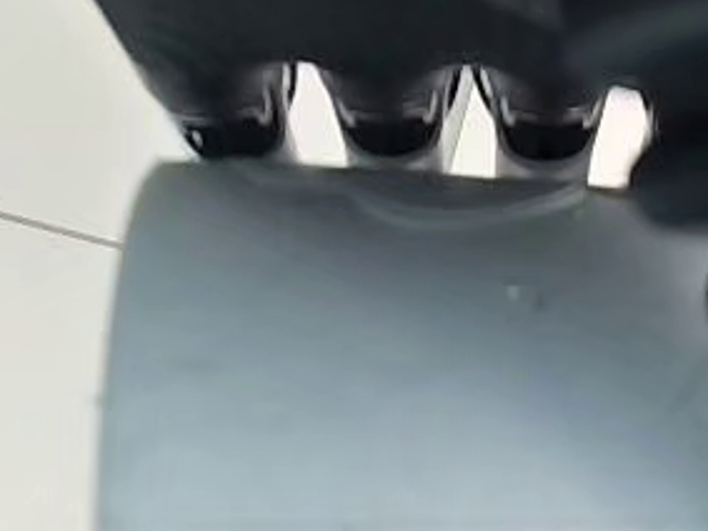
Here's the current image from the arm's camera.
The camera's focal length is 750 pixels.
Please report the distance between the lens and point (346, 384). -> 8.4 centimeters.
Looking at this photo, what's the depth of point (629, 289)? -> 8.5 centimeters.
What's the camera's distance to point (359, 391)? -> 8.4 centimeters.
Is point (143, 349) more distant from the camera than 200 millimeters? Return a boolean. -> False
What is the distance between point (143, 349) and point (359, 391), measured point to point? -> 2.4 centimeters.
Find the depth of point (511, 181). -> 10.4 centimeters.
